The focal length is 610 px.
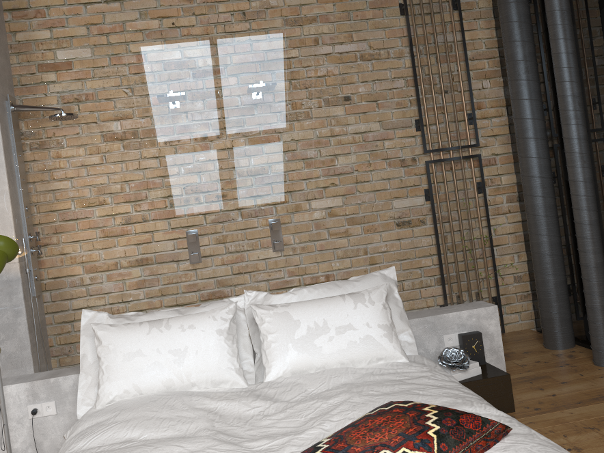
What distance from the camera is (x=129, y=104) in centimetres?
340

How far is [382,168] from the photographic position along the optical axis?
3632 millimetres

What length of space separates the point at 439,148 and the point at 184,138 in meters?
1.52

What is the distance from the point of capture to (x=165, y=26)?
3.43m

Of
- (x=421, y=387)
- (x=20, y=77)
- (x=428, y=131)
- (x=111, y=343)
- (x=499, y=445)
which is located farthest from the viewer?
(x=428, y=131)

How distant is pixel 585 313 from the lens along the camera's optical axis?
13.9ft

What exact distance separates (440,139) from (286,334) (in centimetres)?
157

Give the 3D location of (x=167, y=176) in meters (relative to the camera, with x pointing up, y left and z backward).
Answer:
(0.29, 0.77, -3.44)

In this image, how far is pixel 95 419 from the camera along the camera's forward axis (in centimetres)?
265

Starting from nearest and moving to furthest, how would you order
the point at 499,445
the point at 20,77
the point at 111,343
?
the point at 499,445, the point at 111,343, the point at 20,77

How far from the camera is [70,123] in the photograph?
3356 mm

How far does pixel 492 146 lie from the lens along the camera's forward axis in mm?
4864

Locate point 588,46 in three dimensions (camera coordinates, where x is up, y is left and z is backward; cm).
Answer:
(112, -178, -378)

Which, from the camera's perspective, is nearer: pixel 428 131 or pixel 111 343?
pixel 111 343

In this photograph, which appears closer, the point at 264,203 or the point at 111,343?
the point at 111,343

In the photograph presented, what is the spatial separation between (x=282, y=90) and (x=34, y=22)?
144 cm

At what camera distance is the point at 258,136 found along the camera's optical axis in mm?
3516

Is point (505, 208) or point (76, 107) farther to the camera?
point (505, 208)

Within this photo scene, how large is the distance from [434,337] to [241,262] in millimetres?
1181

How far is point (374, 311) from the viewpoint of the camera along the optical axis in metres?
3.05

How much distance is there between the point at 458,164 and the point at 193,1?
1.85 m

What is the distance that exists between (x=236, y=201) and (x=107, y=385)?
124cm

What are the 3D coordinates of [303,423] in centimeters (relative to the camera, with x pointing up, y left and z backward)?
(-75, 0, -234)
